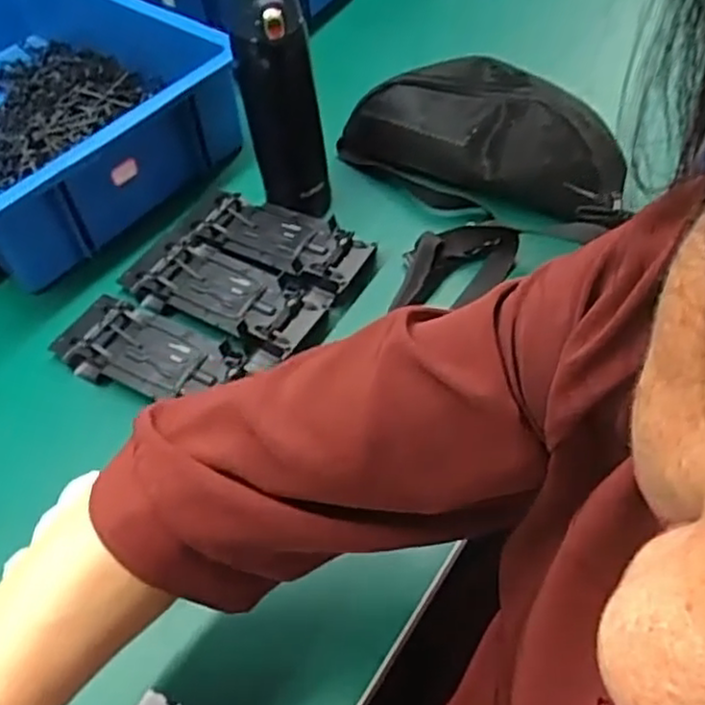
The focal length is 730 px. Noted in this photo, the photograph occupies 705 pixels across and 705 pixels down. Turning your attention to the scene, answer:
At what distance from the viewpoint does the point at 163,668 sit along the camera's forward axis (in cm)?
45.4

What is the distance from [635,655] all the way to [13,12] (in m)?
1.004

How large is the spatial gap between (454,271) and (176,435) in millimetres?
362

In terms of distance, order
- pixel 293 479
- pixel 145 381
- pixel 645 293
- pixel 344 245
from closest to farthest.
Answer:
1. pixel 645 293
2. pixel 293 479
3. pixel 145 381
4. pixel 344 245

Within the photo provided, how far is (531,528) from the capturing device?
0.359m

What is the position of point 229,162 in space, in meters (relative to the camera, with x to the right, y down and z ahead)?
(-0.130, -0.199, 0.764)

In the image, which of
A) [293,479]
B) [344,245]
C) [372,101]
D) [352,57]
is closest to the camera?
[293,479]

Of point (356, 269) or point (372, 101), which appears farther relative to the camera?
point (372, 101)

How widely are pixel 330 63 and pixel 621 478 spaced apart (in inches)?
36.30

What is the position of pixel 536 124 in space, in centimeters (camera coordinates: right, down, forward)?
(16.2, -20.0, 63.9)

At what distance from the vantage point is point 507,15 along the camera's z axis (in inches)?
44.90

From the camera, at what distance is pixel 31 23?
35.16 inches

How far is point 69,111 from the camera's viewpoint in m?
0.759

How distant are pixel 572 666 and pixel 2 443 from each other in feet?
1.654

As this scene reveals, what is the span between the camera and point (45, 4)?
85.8 centimetres

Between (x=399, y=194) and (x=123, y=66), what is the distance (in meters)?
0.365

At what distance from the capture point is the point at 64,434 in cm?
61.1

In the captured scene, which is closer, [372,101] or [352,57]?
[372,101]

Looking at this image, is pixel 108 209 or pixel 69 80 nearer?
pixel 108 209

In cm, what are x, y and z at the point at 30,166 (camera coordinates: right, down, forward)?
(-32.7, -18.9, 73.8)

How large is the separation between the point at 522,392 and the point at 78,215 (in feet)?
1.644

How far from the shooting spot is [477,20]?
1.120 m

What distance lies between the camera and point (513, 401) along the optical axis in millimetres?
286
